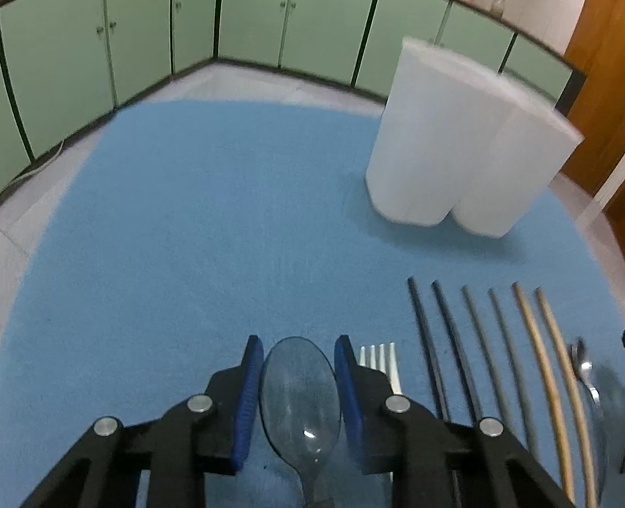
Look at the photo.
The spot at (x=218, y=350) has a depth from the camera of 0.150 meters.
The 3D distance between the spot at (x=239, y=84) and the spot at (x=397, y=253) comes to 1.710 meters.
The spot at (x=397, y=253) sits 0.215 meters from the camera.
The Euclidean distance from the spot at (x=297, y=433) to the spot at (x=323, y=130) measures 0.287 meters.
